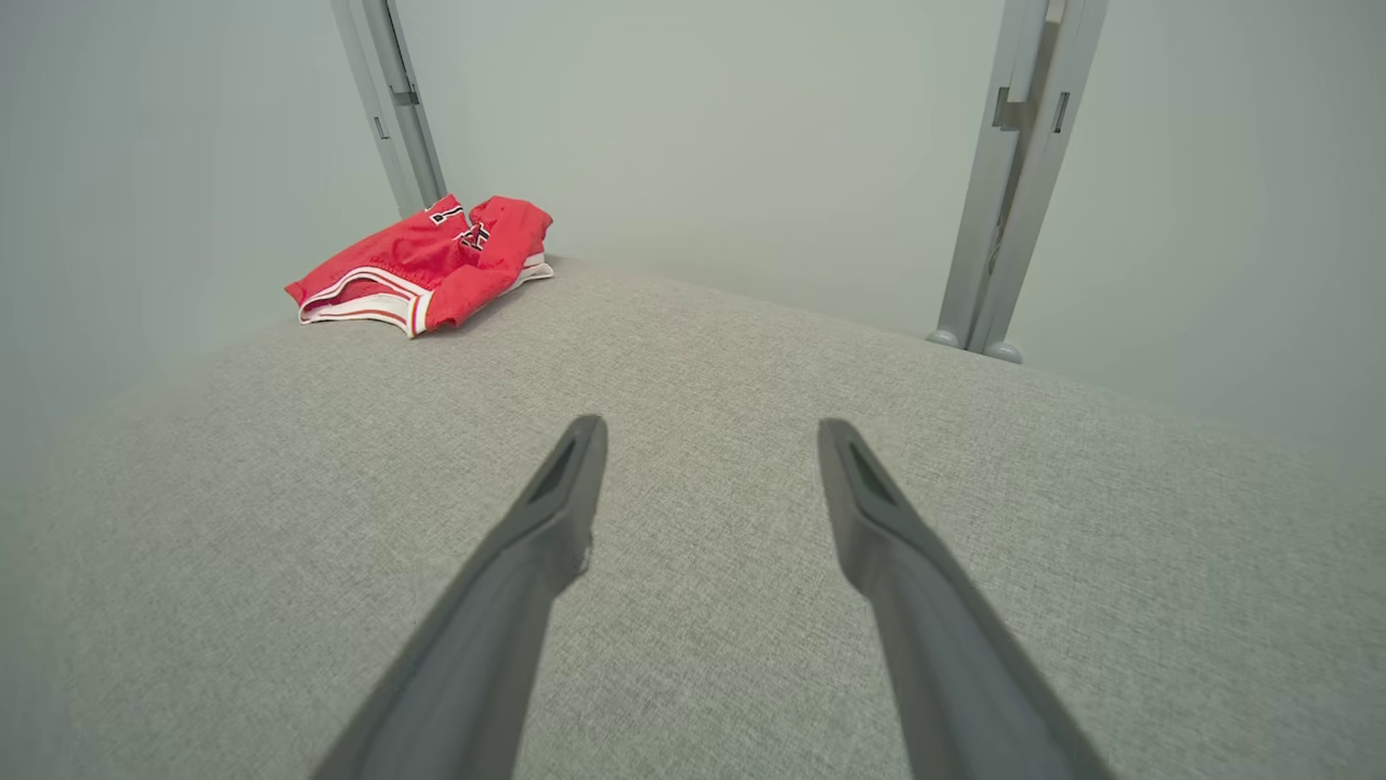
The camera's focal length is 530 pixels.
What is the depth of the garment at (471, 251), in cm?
47.8
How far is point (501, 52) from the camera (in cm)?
82.1
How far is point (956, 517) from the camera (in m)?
0.232
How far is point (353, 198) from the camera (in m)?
0.912
